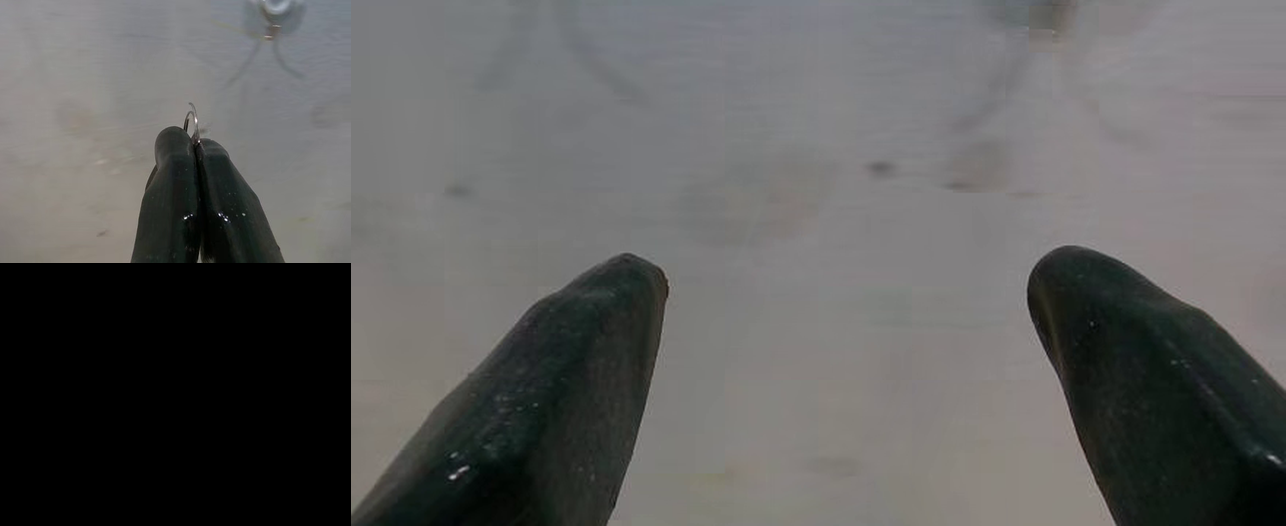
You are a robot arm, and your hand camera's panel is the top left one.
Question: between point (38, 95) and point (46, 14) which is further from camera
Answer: Point (38, 95).

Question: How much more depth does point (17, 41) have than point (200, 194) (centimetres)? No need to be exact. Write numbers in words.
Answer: Nineteen centimetres.

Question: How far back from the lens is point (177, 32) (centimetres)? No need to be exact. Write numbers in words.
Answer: Twenty-four centimetres.

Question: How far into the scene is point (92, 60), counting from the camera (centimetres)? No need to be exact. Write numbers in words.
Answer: Twenty-six centimetres.

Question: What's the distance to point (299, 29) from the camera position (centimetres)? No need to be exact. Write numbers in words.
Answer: Twenty-four centimetres.

